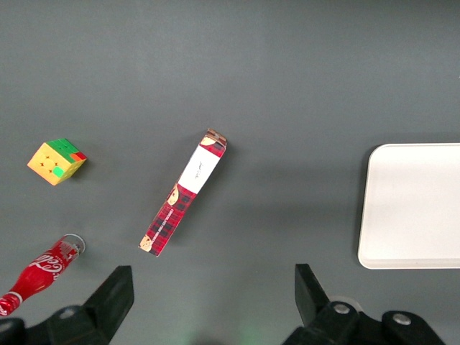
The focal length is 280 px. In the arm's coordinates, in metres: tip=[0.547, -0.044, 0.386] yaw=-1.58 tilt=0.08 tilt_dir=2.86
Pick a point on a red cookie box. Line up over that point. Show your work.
Red cookie box: at (183, 192)
Going straight down, the gripper lands at: (228, 155)
Error right in the image ≈ -0.073 m
Error up in the image ≈ -0.046 m
Image right, in the arm's axes = (cos(yaw), sin(yaw)) = (cos(-1.58), sin(-1.58)) = (-0.009, -1.000)
Image up, in the arm's axes = (-sin(yaw), cos(yaw)) = (1.000, -0.009)
Move = error right × image right + error up × image up = -0.073 × (-0.009, -1.000) + (-0.046) × (1.000, -0.009) = (-0.045, 0.073) m
Target = tip + move = (0.547, -0.044) + (-0.045, 0.073) = (0.502, 0.029) m
Length of the move = √((-0.045)² + 0.073²) = 0.086 m
Lined up before moving (within 0.02 m)? 0.086 ≥ 0.02, so no
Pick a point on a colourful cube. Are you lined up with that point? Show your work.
Colourful cube: at (57, 160)
Going straight down, the gripper lands at: (228, 155)
Error right in the image ≈ -0.291 m
Error up in the image ≈ 0.006 m
Image right, in the arm's axes = (cos(yaw), sin(yaw)) = (cos(-1.58), sin(-1.58)) = (-0.009, -1.000)
Image up, in the arm's axes = (-sin(yaw), cos(yaw)) = (1.000, -0.009)
Move = error right × image right + error up × image up = -0.291 × (-0.009, -1.000) + 0.006 × (1.000, -0.009) = (0.009, 0.291) m
Target = tip + move = (0.547, -0.044) + (0.009, 0.291) = (0.556, 0.247) m
Length of the move = √(0.009² + 0.291²) = 0.291 m
Lined up (within 0.02 m)? 0.291 ≥ 0.02, so no
